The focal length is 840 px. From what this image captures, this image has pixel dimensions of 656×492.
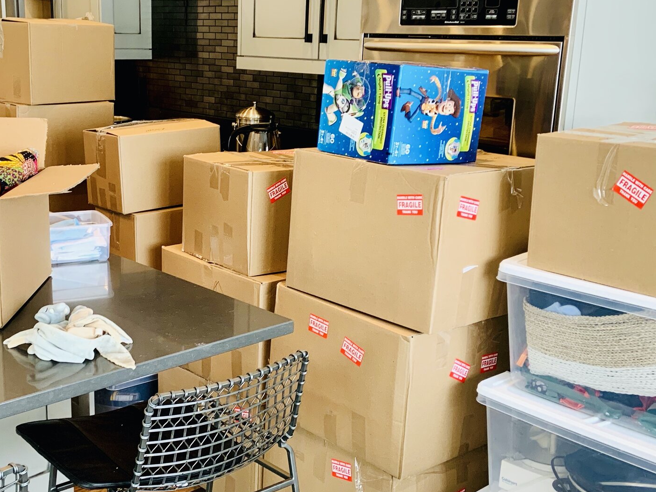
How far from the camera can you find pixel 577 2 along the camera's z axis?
2.11m

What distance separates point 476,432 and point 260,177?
2.88 ft

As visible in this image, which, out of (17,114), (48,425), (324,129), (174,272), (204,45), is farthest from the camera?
(204,45)

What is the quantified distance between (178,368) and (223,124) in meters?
1.54

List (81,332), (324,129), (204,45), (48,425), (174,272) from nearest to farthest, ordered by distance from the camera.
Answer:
(81,332) → (48,425) → (324,129) → (174,272) → (204,45)

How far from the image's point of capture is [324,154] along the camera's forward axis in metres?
2.11

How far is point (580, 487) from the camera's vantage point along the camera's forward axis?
73.4 inches

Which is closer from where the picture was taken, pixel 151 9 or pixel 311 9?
pixel 311 9

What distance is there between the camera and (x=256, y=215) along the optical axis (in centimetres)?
229

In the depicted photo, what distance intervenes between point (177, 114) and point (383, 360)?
96.7 inches

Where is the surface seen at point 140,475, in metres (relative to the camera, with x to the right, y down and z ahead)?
(-0.35, 0.42, 1.53)

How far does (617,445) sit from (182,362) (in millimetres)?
899

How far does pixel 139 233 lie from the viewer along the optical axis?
271 centimetres

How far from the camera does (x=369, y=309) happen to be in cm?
205

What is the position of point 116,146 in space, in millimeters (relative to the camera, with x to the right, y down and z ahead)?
(-672, -315, 2629)

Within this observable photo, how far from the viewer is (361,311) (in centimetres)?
209

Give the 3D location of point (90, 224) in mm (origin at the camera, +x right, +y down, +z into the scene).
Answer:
(-618, -57, 2142)

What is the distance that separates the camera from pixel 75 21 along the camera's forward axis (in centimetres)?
319

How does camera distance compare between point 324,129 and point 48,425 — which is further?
point 324,129

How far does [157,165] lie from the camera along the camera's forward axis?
2725mm

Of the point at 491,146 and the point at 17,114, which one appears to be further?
the point at 17,114

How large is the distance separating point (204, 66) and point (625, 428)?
106 inches

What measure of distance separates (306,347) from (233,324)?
1.85 ft
